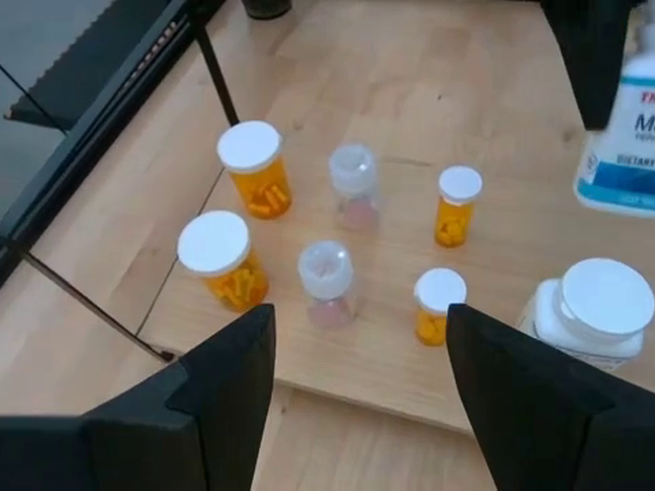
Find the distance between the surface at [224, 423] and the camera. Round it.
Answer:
Approximately 0.07 meters.
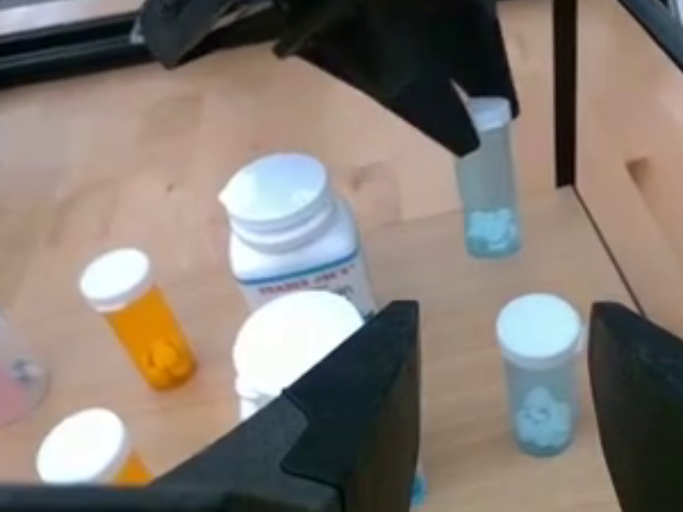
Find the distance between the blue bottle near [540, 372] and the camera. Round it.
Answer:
Approximately 0.23 meters.
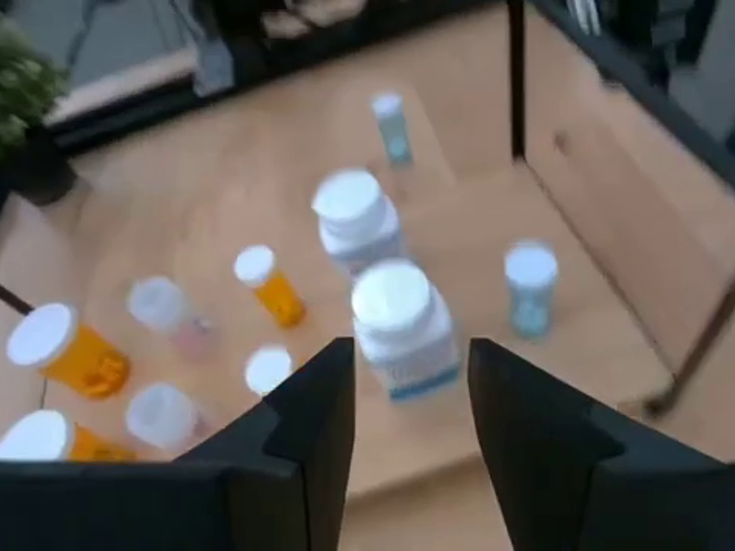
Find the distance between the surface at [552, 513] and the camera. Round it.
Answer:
Approximately 0.07 meters.
